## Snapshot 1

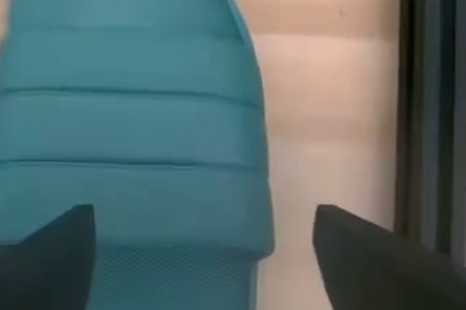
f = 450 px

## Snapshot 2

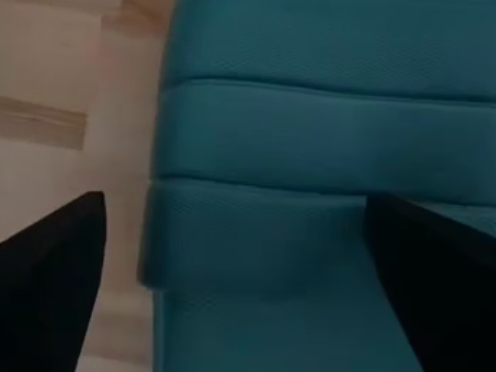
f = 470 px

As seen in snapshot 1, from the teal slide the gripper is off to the right.
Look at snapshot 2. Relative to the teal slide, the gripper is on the left.
